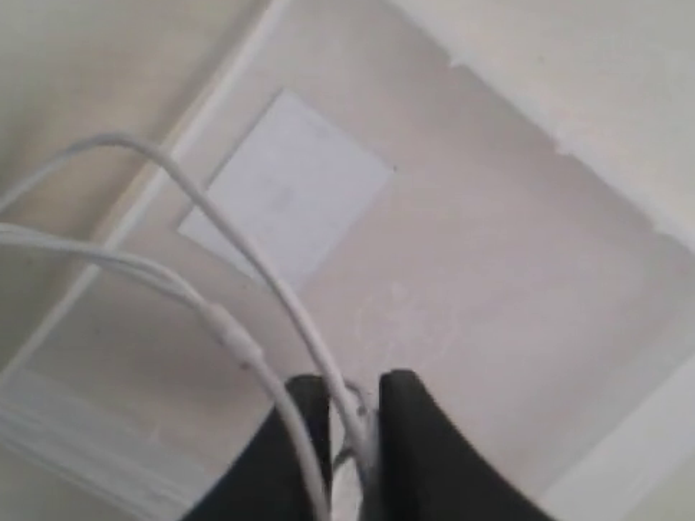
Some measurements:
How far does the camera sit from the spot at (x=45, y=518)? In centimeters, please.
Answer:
15 cm
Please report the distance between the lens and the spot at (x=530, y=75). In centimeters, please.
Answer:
12 cm
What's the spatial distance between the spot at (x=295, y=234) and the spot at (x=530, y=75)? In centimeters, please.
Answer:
5 cm
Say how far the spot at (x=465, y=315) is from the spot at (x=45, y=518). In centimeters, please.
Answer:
9 cm
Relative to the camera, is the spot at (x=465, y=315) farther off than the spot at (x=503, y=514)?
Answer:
yes
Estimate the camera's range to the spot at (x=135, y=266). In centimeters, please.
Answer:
13 cm
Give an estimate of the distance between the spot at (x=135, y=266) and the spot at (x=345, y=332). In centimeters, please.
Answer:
4 cm
